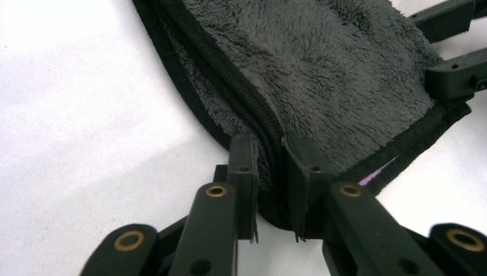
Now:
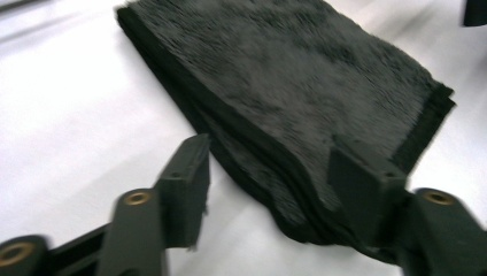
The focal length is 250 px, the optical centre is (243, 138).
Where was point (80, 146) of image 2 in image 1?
[30, 136]
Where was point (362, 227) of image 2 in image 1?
on the gripper
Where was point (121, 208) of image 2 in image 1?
on the gripper
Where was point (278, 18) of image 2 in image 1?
out of view
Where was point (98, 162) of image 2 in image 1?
[55, 161]
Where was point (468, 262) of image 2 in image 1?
on the gripper
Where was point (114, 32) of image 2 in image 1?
out of view
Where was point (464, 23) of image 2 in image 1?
out of view
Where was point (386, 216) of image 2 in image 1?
on the gripper
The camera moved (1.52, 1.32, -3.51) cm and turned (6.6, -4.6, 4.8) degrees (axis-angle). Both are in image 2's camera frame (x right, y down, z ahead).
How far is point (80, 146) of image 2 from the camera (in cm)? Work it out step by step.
Same point in image 1: (30, 136)
Lens distortion: small
Corrected for the turn = (30, 136) rotated by (-6.6, 4.6, -4.8) degrees = (62, 180)
Shift in y = 180 - 146 = 34 px
Pixels from centre = 180 - 138 = 42 px
Depth = (focal length · move down - pixels from centre · move ahead) / shift = (250 · 1.32 - 42 · (-3.51)) / 34 = (330 - (-147.42)) / 34 = 477.42 / 34 = 14.0 cm
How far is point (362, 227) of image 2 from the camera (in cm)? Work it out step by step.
Same point in image 1: it moves with the camera, so can't triangulate
Depth by eye ≈ 7.7 cm
